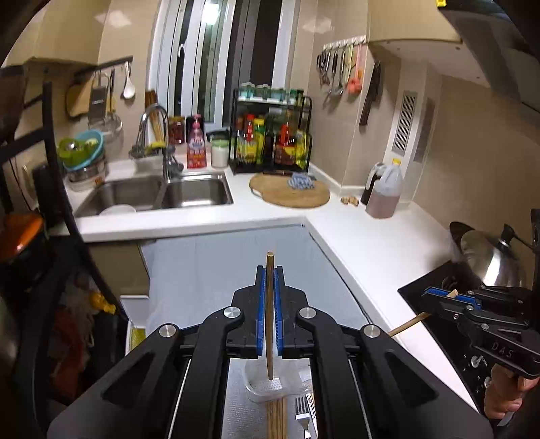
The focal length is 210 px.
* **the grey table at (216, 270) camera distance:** 52.6 centimetres
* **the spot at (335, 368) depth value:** 4.9 centimetres
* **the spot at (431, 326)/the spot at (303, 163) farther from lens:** The spot at (303, 163)
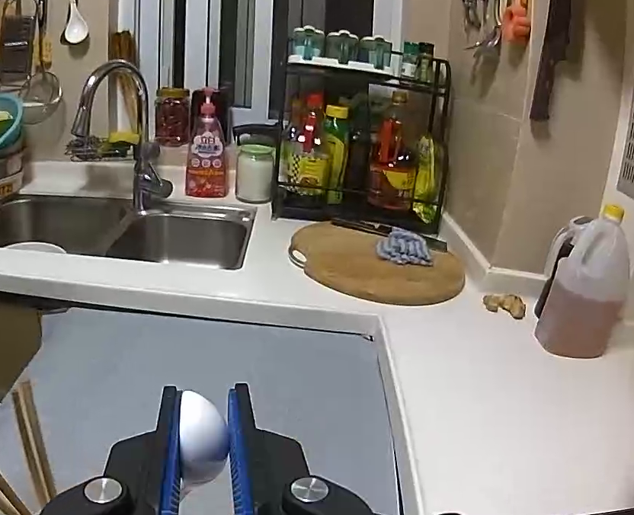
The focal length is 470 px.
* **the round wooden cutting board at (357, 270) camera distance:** 83.7 centimetres
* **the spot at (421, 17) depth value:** 108.3 centimetres
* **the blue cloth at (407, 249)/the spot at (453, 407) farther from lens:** The blue cloth at (407, 249)
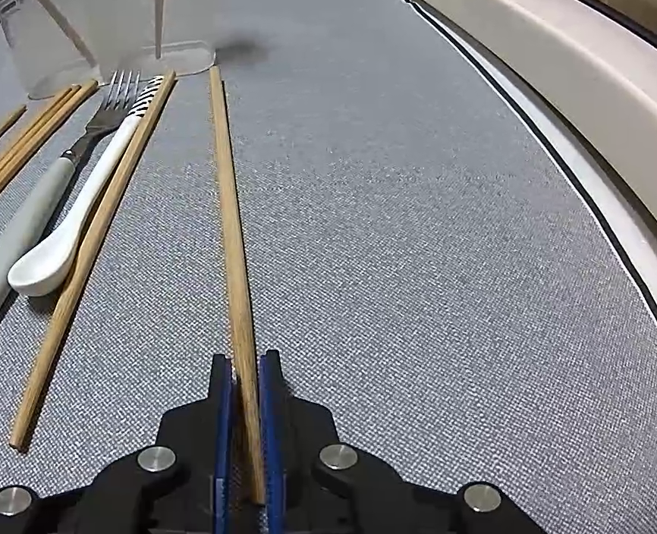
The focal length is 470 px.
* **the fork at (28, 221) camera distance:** 16.0 centimetres
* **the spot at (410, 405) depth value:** 12.6 centimetres
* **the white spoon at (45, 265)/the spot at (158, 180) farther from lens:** The spot at (158, 180)
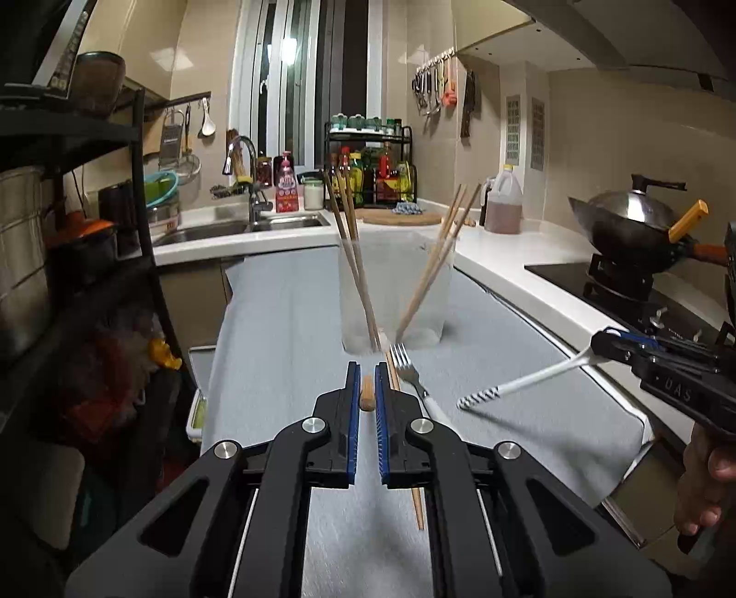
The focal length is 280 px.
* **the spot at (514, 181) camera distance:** 82.6 centimetres
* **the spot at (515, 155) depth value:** 86.9 centimetres
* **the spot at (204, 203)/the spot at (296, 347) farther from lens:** The spot at (204, 203)
